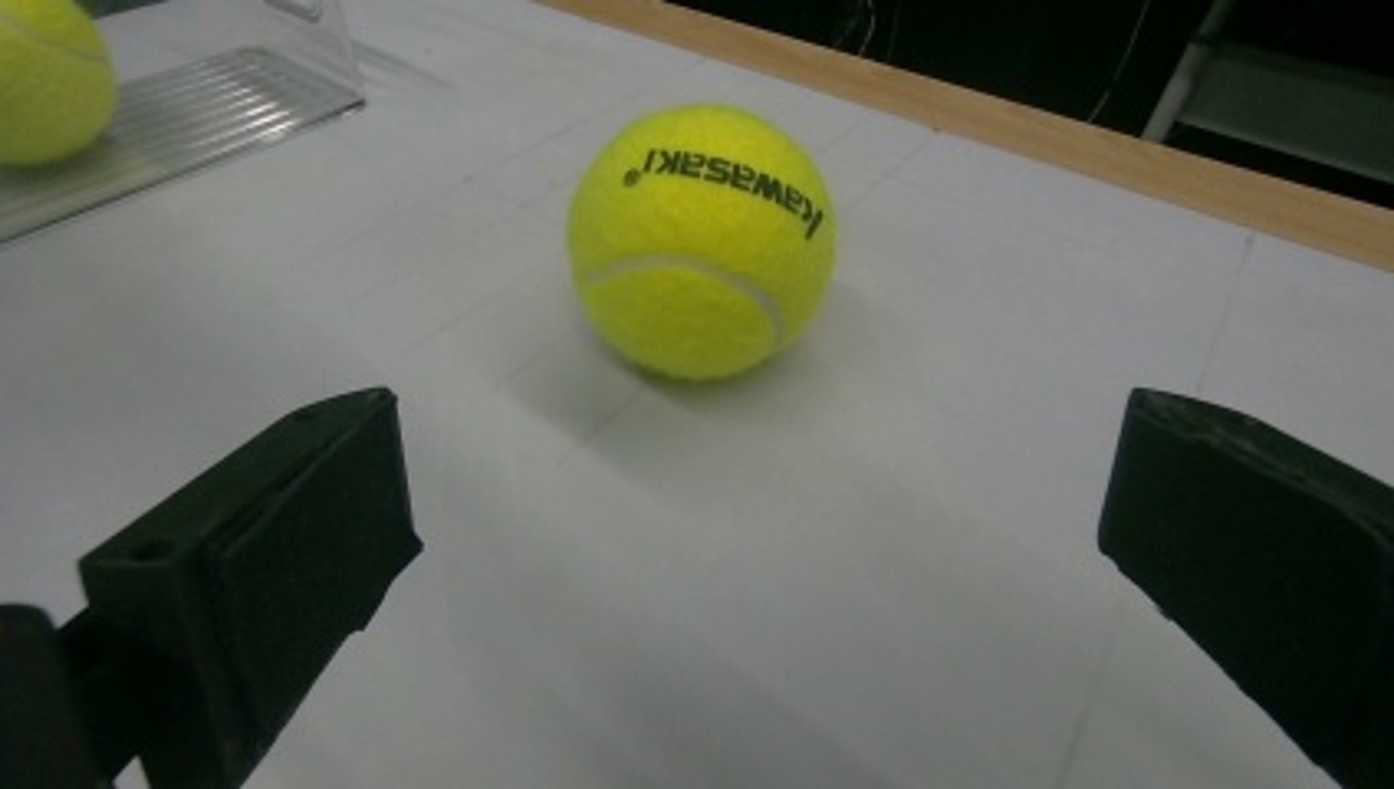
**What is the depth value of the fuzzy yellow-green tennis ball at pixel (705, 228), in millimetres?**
149

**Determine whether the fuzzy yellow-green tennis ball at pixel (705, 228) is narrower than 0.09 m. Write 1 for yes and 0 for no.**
1

